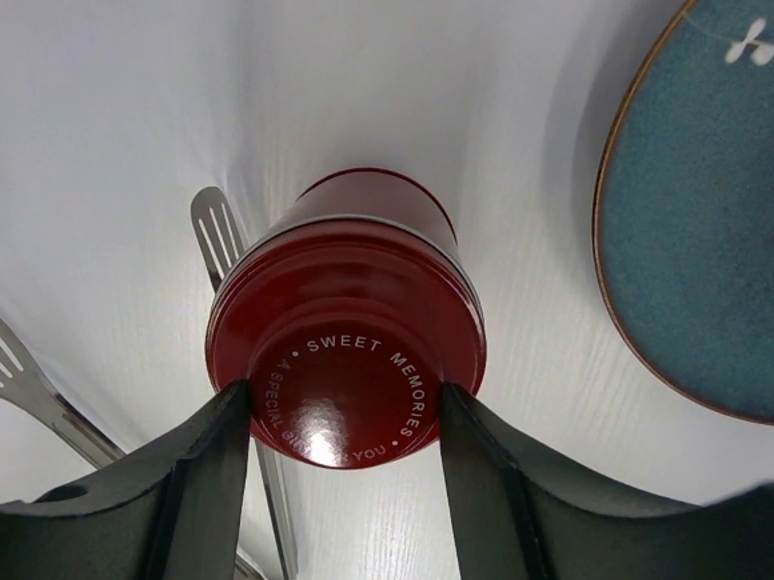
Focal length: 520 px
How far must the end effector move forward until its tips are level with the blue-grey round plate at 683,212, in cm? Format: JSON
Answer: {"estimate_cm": 9.4}
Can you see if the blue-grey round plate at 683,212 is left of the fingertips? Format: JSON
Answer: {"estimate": false}
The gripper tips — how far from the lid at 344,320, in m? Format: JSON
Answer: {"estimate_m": 0.027}
